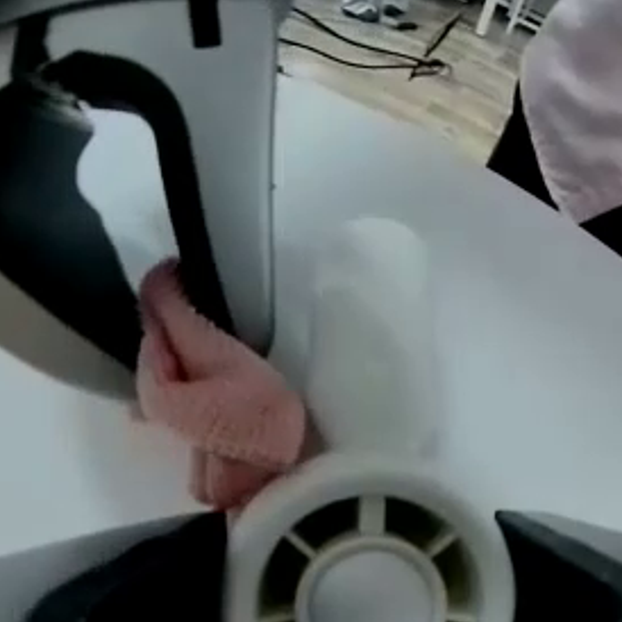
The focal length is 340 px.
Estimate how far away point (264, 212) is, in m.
0.08
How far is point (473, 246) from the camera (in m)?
0.15
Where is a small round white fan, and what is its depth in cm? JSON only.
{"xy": [364, 598], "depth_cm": 7.3}
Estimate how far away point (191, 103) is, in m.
0.06
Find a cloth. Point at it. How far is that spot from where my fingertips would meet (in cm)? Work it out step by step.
Where the fingertips would meet: at (381, 507), depth ~ 11.0 cm
Cloth: at (228, 398), depth ~ 7.4 cm
Forward = object depth - fingertip depth = 7.4 - 11.0 = -3.6 cm
Right of the fingertips ~ -3.7 cm
Down from the fingertips ~ -4.3 cm
Total distance = sqrt(forward**2 + right**2 + down**2) = sqrt((-3.6)**2 + (-3.7)**2 + (-4.3)**2) = 6.7 cm
